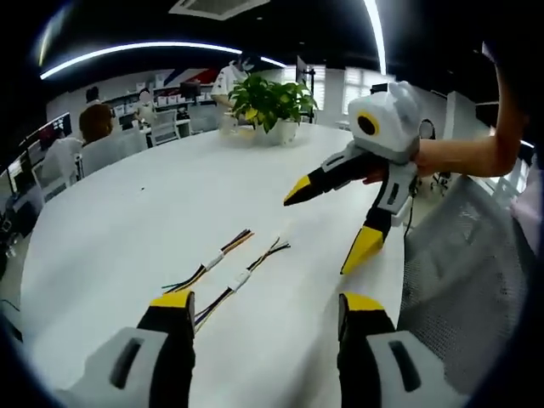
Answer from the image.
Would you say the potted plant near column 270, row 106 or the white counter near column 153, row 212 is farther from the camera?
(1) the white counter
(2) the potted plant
(2) the potted plant
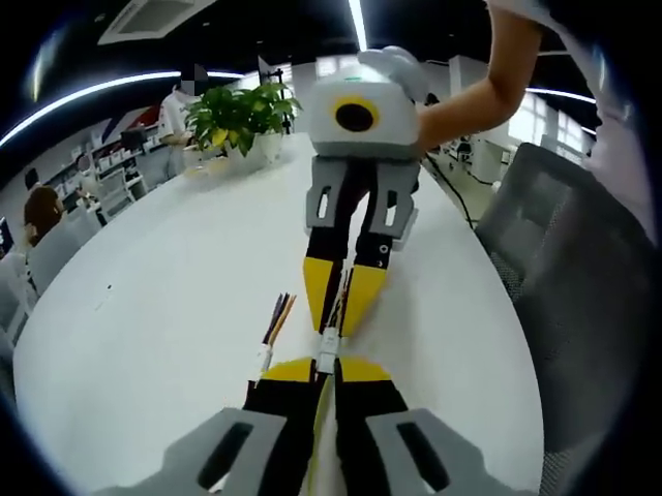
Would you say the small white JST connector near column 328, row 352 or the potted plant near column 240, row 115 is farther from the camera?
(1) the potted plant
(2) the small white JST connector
(1) the potted plant
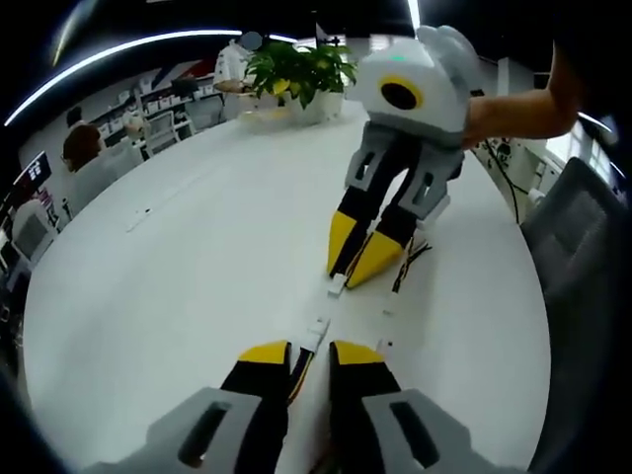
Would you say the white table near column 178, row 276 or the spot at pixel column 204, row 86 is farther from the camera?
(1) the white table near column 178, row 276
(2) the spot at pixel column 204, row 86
(2) the spot at pixel column 204, row 86
